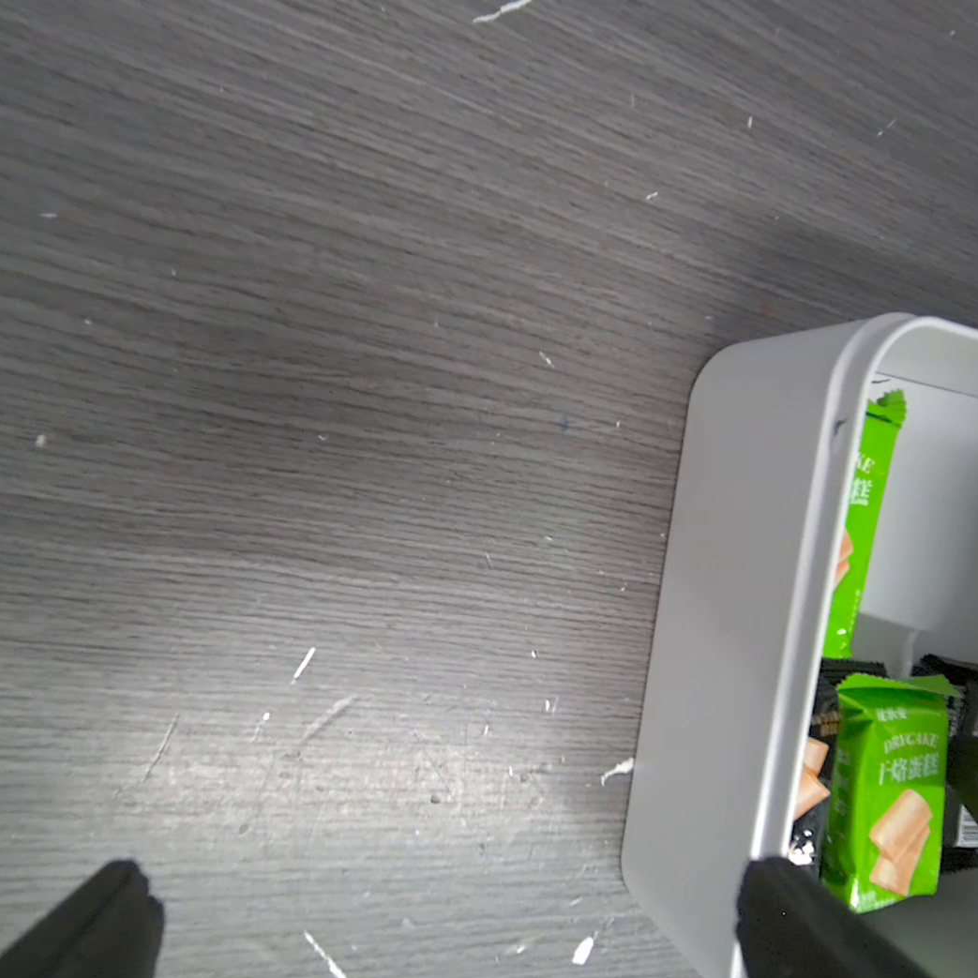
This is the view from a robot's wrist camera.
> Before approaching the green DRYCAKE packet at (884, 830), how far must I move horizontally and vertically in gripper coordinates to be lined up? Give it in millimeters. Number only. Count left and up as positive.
-142, -72
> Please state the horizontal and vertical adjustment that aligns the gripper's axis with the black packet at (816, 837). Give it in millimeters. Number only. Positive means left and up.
-120, -74
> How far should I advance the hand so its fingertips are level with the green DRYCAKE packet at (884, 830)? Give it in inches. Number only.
2.9
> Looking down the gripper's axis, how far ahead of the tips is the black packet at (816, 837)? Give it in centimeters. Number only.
7.3
